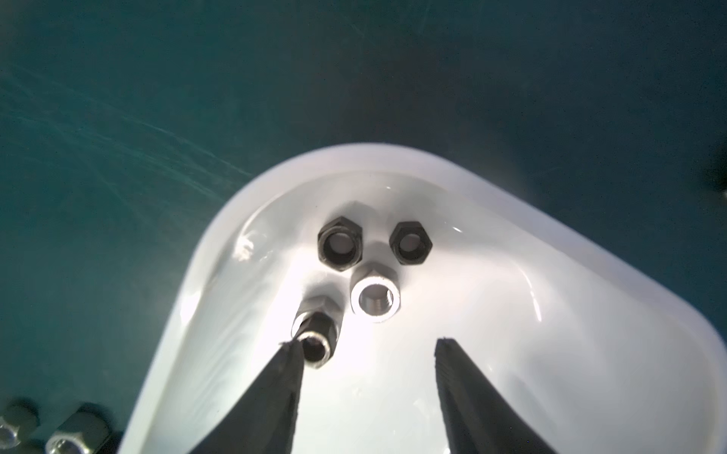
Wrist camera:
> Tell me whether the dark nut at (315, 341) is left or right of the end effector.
Left.
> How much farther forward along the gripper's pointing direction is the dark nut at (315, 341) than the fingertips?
Approximately 1.6 cm.
